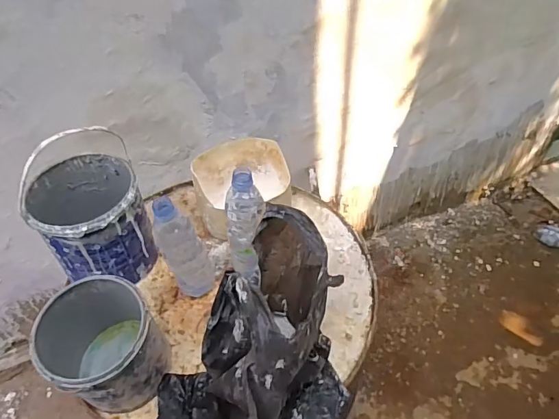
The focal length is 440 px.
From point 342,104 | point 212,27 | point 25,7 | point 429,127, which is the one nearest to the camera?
point 25,7

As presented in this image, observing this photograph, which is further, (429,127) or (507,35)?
(429,127)

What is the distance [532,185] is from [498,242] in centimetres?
48.2

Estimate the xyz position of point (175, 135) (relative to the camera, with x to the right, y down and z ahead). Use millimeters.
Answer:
(-305, -217, 1292)

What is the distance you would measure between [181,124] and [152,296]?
617 millimetres

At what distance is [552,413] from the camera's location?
1.54 m

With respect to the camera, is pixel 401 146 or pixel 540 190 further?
pixel 540 190

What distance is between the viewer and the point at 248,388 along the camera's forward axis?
0.50 meters

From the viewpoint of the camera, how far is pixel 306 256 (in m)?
0.64

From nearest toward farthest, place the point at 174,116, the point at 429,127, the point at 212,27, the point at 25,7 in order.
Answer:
the point at 25,7
the point at 212,27
the point at 174,116
the point at 429,127

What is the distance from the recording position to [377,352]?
171.8cm

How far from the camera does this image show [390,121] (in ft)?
5.27

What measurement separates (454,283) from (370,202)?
528 millimetres

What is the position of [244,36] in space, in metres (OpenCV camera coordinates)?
(-0.093, -0.456, 1.158)

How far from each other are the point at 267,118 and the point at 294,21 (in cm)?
29.9

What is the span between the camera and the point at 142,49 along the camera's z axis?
3.527ft

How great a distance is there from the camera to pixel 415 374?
5.423 feet

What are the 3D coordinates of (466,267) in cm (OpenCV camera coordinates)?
(85.2, 26.4, 200.4)

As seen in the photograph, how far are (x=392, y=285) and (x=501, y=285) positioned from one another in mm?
478

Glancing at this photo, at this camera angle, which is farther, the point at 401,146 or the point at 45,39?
the point at 401,146

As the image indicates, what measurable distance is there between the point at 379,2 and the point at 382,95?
1.080 feet

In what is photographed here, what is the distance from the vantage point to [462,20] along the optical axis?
55.34 inches

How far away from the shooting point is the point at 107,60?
1.06m
